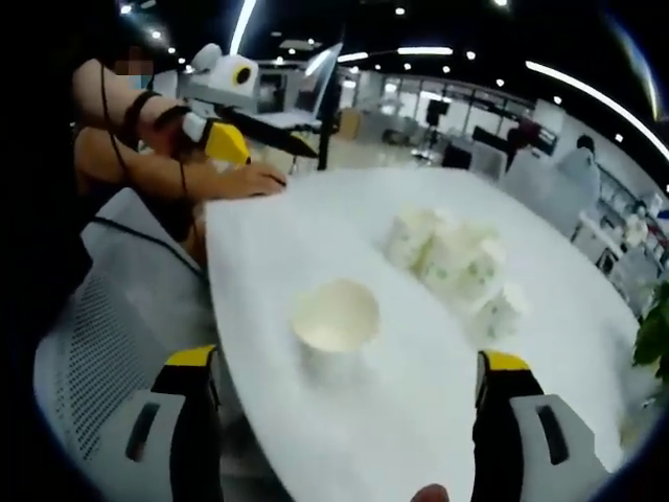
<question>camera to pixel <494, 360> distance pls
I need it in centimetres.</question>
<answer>8.0cm</answer>
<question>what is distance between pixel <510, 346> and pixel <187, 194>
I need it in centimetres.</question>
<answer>68.2cm</answer>
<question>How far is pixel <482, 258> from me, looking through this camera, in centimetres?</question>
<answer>26.3cm</answer>
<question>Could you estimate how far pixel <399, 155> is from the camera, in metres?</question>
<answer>4.308m</answer>
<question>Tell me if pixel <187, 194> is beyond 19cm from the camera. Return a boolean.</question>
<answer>True</answer>
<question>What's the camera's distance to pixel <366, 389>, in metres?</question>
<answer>0.188m</answer>
